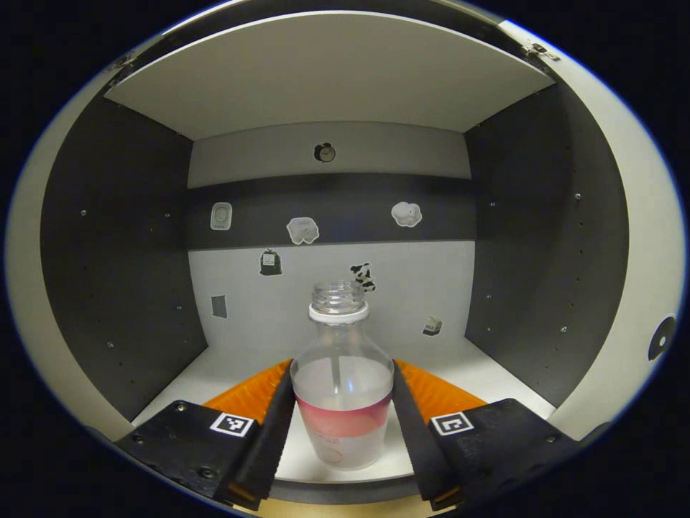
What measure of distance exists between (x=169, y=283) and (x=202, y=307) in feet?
0.284

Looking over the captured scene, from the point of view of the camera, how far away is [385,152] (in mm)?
306

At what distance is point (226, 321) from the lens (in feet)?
1.102

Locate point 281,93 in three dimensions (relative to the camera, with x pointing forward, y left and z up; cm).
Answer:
(21.0, 7.9, 23.8)

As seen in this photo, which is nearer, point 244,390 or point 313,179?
point 244,390

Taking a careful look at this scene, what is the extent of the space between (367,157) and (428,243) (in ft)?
0.560

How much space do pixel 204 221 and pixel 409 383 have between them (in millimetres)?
358

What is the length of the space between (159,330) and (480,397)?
42.3 cm

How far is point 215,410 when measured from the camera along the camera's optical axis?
0.064 m

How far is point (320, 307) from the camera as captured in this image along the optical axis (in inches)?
4.01

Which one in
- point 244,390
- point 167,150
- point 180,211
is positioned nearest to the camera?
point 244,390

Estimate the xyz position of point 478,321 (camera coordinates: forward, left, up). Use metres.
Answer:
(0.316, -0.217, -0.115)

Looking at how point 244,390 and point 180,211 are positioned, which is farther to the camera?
point 180,211

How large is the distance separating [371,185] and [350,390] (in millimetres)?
291

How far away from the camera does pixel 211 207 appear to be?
1.006 ft

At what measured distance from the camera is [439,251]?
1.074ft

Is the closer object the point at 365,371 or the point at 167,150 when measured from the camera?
the point at 365,371

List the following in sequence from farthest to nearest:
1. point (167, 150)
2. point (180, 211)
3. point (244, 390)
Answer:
point (180, 211), point (167, 150), point (244, 390)

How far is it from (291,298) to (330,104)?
327 mm

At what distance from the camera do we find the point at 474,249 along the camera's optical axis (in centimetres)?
32.9

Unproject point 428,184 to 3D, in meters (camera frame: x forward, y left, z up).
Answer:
(0.313, -0.125, 0.127)

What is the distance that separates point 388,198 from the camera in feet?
1.033

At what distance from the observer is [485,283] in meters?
0.303
